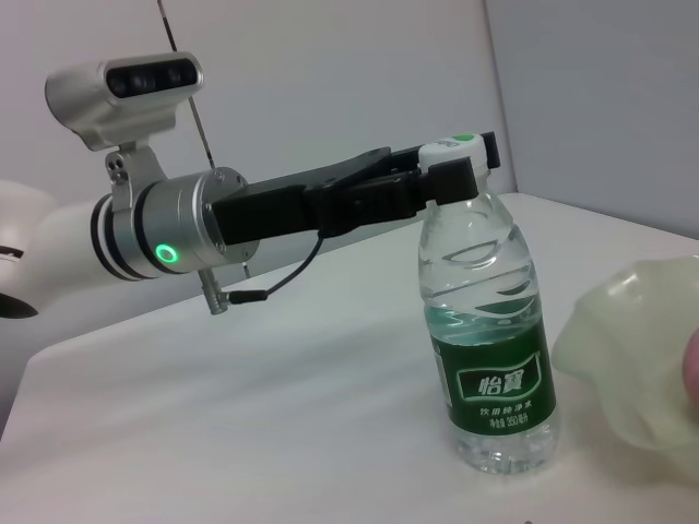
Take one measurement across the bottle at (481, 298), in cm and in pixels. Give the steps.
Real span ≈ 17.6 cm
Edge pixels: (449, 139), (516, 472)
Span in pixels = sqrt((516 - 449)^2 + (472 - 139)^2) = 340 px
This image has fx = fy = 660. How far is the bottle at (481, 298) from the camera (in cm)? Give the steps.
Depth = focal length * real span / span in pixels = 660 * 17.6 / 340 = 34.2 cm
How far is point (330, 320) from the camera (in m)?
0.593
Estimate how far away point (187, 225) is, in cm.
34.9
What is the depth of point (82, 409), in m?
0.542
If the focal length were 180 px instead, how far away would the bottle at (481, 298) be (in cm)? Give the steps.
Depth = focal length * real span / span in pixels = 180 * 17.6 / 340 = 9.3 cm
